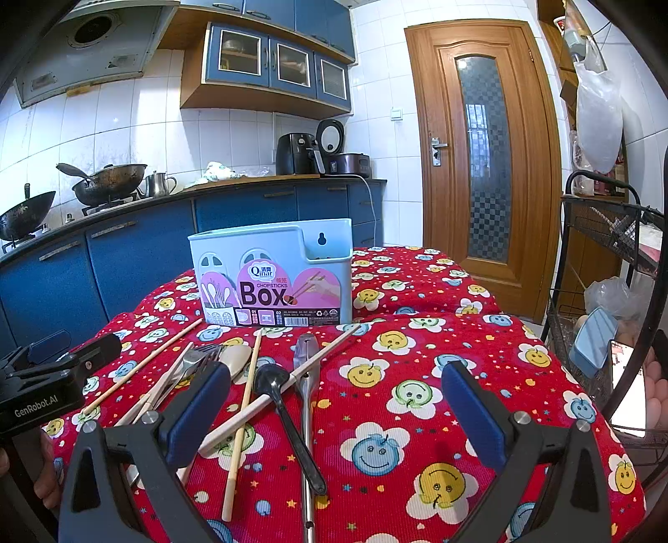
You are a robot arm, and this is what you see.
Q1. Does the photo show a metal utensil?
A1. yes

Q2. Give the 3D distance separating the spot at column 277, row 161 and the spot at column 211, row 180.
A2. 63.5 cm

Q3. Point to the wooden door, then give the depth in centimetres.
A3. column 484, row 167, 114.6 cm

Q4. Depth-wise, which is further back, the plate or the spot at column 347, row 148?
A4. No plate in view, so I can't say.

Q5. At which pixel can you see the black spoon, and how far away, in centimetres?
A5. column 287, row 422, 13.8 cm

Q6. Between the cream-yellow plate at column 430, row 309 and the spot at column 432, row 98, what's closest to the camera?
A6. The camera can't see the cream-yellow plate from here.

